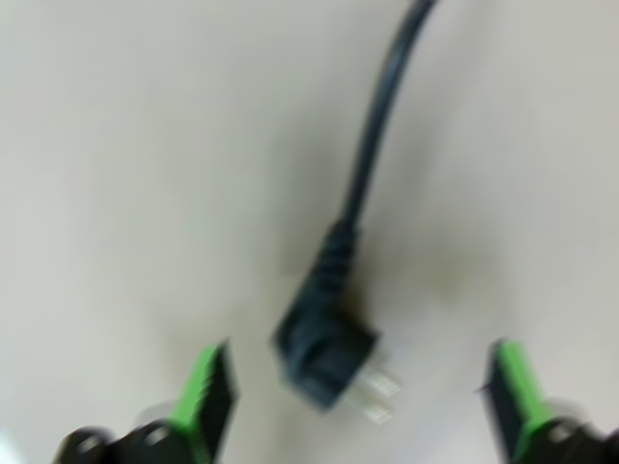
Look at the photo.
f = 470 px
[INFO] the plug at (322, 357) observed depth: 0.165 m.
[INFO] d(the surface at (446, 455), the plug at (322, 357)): 0.095 m.
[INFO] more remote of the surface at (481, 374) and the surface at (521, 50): The surface at (481, 374).
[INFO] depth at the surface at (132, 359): 0.198 m.
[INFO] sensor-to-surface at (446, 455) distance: 0.203 m.
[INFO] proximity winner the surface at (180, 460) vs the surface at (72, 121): The surface at (180, 460).
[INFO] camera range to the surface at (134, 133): 0.179 m.
